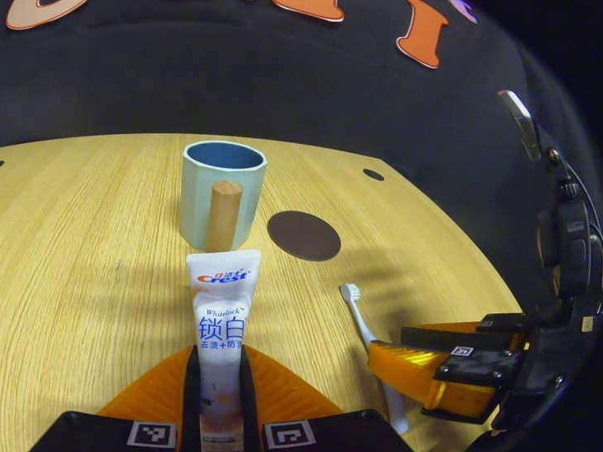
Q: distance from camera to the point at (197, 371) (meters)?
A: about 0.10 meters
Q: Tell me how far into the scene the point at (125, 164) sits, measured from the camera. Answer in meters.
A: about 0.36 meters
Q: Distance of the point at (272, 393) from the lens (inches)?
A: about 4 inches
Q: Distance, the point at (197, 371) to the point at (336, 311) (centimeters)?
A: about 17 centimeters
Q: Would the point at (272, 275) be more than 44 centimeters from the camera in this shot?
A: no
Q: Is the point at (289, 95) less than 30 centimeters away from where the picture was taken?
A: no
